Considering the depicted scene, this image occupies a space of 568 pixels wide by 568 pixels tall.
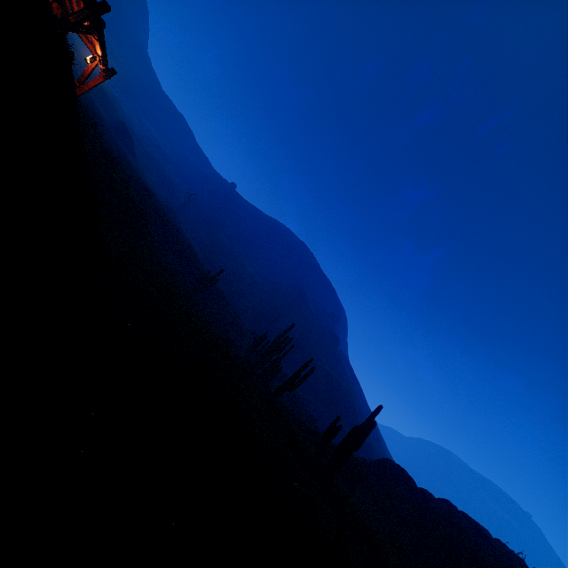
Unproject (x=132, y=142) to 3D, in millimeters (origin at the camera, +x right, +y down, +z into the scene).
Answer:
(-28522, -26682, 53531)

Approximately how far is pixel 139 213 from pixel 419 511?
2674 centimetres

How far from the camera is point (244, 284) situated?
2501 inches

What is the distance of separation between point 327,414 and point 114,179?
46231 mm

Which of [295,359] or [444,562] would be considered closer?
[444,562]

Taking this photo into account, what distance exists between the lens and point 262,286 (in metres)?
70.4

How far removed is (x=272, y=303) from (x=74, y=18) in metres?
58.5

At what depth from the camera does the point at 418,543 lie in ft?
54.5

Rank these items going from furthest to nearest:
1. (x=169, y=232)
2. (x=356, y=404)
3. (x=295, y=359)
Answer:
(x=356, y=404) > (x=295, y=359) > (x=169, y=232)

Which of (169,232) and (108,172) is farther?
(169,232)

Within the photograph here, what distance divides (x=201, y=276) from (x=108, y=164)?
1300cm

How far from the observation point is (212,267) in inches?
2248

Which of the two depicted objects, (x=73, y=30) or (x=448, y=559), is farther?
(x=448, y=559)

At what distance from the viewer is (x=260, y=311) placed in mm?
60094

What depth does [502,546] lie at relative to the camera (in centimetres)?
1952

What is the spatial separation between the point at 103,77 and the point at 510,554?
36326 millimetres

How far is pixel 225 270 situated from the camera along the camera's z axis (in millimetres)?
61594

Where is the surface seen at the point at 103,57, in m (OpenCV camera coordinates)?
(-7.08, -8.90, 11.14)

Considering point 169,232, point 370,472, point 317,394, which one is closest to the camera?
point 370,472

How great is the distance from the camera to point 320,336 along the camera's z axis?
6806 cm

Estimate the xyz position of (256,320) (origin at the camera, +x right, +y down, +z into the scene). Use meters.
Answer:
(-5.53, 7.29, 56.19)

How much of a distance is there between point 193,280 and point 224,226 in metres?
47.1

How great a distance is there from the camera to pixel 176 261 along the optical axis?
32062 millimetres
